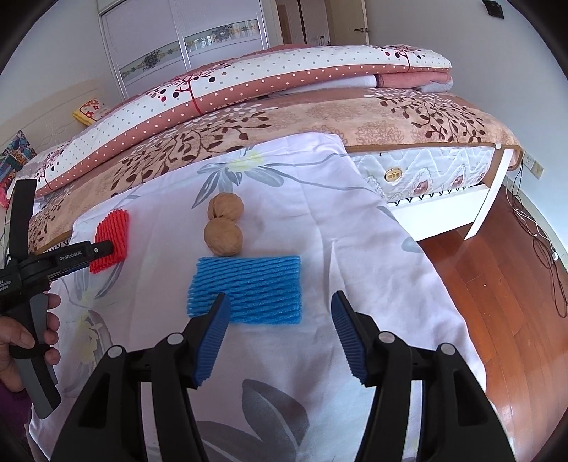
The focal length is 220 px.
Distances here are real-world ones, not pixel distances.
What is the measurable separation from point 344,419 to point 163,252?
0.726 feet

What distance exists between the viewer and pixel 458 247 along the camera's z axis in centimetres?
70.1

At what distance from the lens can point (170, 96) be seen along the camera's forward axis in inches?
15.78

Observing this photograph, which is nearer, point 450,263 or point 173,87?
point 173,87

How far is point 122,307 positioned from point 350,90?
2.072ft

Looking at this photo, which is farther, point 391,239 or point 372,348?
point 391,239

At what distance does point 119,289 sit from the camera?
0.610 ft

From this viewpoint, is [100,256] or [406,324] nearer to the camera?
[406,324]

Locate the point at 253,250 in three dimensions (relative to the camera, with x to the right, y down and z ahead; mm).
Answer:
(-25, 7, 188)

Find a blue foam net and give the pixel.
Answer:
(248, 288)

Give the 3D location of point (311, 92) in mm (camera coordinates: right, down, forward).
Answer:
(73, -379, 458)

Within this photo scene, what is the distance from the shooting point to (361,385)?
0.340 feet

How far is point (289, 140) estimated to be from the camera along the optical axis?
0.296 meters

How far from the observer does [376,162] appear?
1.236ft

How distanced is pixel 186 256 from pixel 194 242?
0.054 ft

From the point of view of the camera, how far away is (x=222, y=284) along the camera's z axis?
0.157 meters

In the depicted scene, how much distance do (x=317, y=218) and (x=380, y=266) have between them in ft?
0.247

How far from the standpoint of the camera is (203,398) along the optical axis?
11.4 cm
